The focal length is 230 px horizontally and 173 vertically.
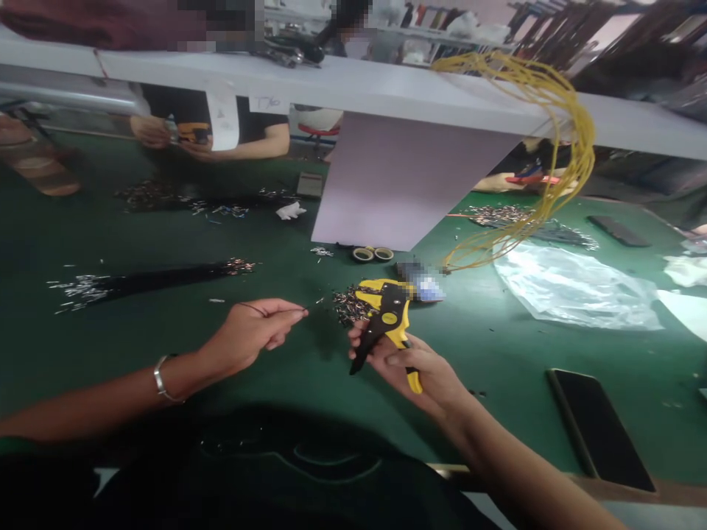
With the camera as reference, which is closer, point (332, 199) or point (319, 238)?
point (332, 199)

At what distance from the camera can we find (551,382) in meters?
0.450

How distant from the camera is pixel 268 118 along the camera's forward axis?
2.351 feet

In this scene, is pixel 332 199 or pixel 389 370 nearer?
pixel 389 370

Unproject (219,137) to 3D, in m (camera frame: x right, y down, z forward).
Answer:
(-0.127, -0.160, 0.202)

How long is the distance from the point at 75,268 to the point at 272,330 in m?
0.439

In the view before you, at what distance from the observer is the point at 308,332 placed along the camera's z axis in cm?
37.6

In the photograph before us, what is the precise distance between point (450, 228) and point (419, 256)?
19.7cm

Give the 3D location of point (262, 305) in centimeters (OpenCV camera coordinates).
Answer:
(-10.7, 6.4, 25.9)

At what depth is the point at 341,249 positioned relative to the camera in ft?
1.736

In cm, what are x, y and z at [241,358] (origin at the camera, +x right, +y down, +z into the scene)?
(-11.7, 13.0, 22.3)

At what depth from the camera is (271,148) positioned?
684mm

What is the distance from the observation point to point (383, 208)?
45.0 cm

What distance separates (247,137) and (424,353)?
0.825m

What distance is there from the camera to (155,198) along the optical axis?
0.491m

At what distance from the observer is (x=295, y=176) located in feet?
2.298

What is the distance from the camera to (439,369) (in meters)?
0.274

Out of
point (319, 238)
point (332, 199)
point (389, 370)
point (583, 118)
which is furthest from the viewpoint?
point (319, 238)

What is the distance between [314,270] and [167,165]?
1.998ft

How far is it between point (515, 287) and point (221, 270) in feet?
2.056

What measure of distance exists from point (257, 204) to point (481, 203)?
0.692 m

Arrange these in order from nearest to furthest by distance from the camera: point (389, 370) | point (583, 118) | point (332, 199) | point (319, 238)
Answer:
point (583, 118), point (389, 370), point (332, 199), point (319, 238)

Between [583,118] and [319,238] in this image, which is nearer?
[583,118]
